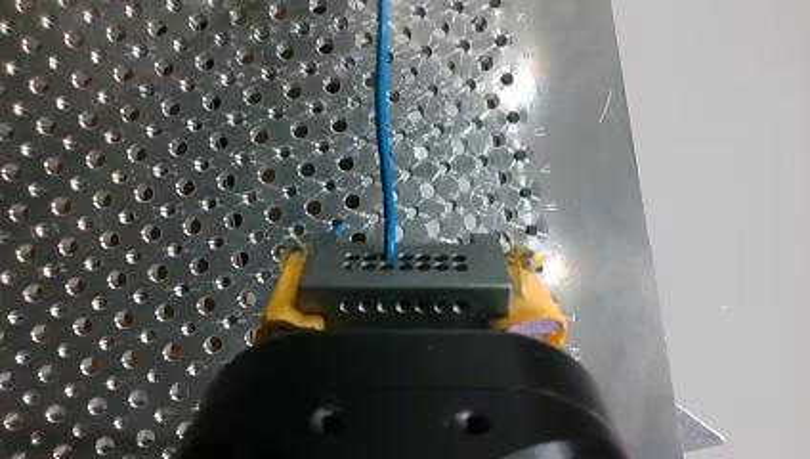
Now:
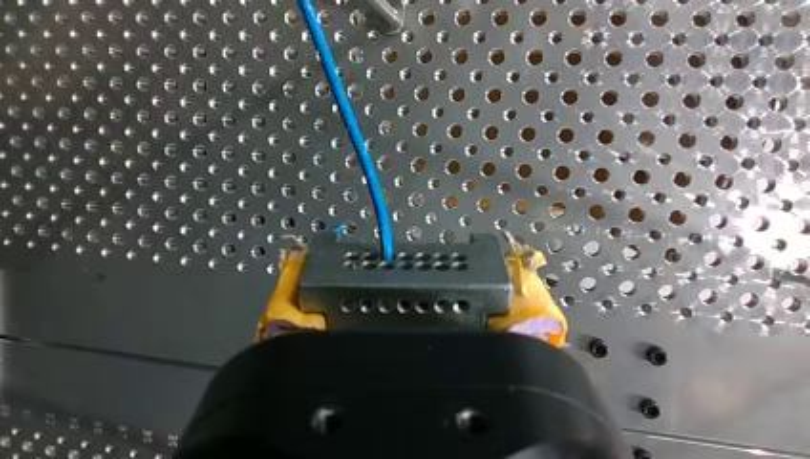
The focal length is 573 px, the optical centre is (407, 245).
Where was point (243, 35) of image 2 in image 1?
out of view
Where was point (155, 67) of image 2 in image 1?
out of view
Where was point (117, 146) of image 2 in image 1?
out of view
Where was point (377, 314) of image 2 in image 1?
moved
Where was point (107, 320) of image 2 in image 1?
out of view
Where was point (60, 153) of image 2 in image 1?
out of view
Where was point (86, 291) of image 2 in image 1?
out of view
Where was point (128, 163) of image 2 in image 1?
out of view
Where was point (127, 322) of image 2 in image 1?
out of view
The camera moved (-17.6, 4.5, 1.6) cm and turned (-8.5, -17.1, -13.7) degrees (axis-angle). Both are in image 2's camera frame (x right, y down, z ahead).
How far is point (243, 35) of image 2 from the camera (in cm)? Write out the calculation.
In image 1: out of view, so can't triangulate
Depth by eye ≈ 36.1 cm
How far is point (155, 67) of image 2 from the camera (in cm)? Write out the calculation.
In image 1: out of view, so can't triangulate
Depth by eye ≈ 37.2 cm
